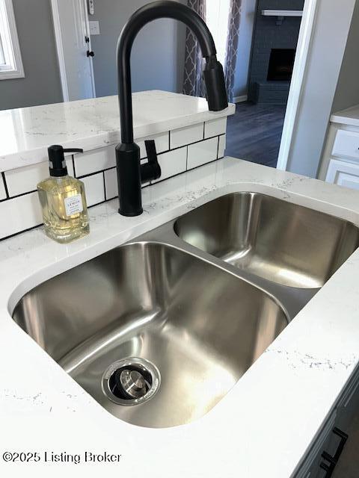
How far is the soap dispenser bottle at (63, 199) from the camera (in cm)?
72.0
